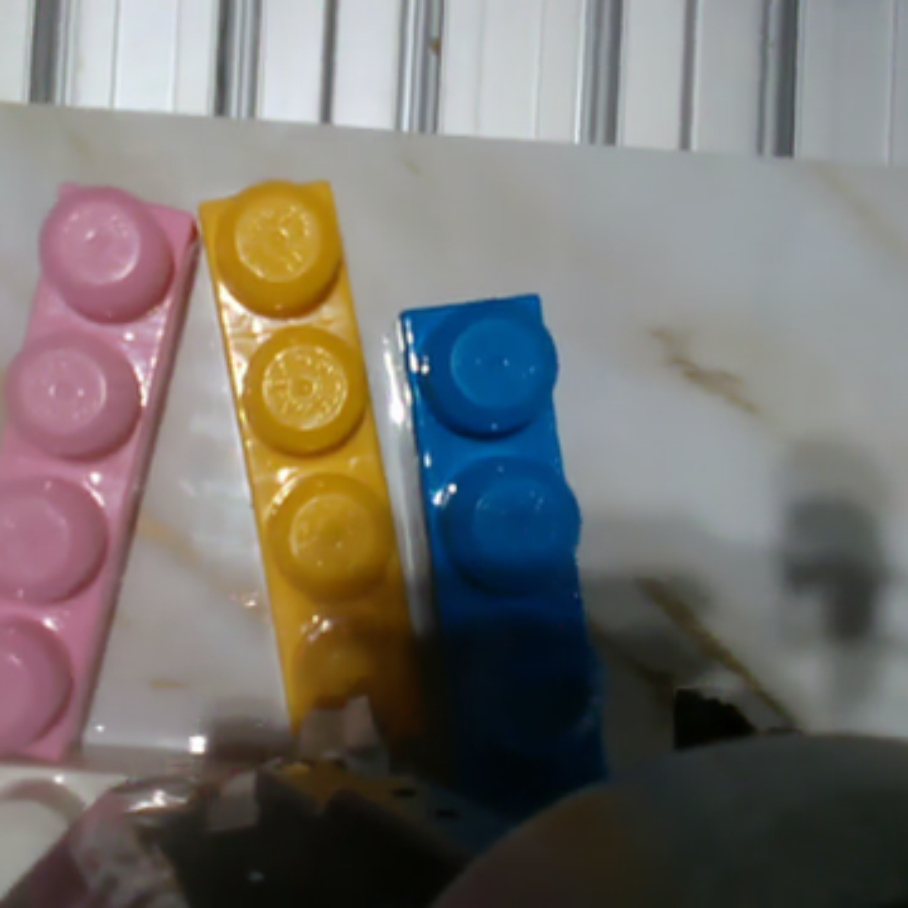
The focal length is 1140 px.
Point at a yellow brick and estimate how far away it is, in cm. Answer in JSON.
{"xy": [346, 644], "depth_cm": 24.6}
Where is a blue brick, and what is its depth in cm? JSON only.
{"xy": [520, 667], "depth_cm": 23.0}
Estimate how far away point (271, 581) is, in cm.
26.0
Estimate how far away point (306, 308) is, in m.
0.254
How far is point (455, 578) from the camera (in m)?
0.240
